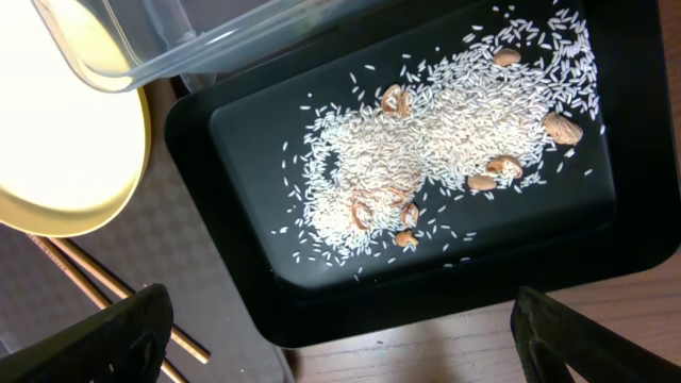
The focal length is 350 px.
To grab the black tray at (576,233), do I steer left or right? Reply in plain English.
I'm going with right.
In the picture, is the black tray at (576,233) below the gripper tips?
No.
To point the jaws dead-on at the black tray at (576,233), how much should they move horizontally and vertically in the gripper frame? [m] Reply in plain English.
To line the gripper up with the black tray at (576,233) in its own frame, it should move 0.166 m right and 0.055 m down.
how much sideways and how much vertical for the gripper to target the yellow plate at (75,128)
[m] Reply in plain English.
Jog 0.201 m left and 0.006 m up.
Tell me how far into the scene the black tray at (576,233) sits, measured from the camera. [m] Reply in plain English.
The camera is 0.238 m from the black tray at (576,233).
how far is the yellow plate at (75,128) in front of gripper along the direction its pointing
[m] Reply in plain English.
Looks like 0.183 m.
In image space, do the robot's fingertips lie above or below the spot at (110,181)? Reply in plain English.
In the image, the robot's fingertips are below the spot at (110,181).
